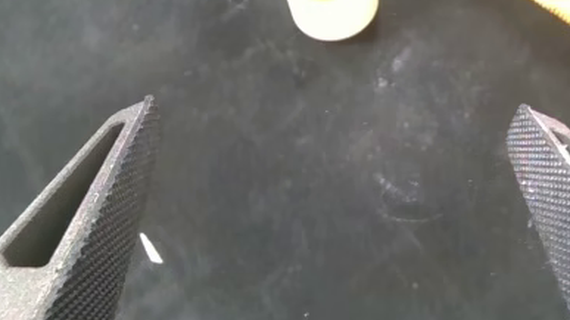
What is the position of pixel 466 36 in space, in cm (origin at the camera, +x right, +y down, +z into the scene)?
(10.9, -7.4, 28.0)

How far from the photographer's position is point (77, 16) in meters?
0.36

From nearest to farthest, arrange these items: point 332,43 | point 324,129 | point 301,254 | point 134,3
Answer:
point 301,254 < point 324,129 < point 332,43 < point 134,3

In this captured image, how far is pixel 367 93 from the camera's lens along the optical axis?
281mm

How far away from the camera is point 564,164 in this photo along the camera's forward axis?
10.2cm

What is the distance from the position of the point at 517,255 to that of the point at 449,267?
1.29 inches

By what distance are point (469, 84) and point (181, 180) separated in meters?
0.18

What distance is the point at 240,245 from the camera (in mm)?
265

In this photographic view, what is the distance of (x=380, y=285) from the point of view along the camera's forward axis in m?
0.24

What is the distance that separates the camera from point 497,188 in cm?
24.4

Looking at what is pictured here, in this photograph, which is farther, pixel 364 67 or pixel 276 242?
pixel 364 67

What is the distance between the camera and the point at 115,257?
101 millimetres

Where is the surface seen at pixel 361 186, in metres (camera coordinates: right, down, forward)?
(0.042, 0.014, 0.261)

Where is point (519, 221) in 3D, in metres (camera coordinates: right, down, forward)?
(0.117, 0.031, 0.236)

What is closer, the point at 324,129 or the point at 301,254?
the point at 301,254

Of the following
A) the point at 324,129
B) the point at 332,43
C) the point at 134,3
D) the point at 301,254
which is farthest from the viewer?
the point at 134,3

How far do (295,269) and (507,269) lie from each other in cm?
10.5

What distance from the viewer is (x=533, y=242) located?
0.756 ft

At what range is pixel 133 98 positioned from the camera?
31.9 cm

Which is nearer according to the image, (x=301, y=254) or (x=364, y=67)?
(x=301, y=254)

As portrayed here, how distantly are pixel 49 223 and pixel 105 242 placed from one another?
0.036 ft

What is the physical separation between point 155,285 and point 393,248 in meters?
0.13
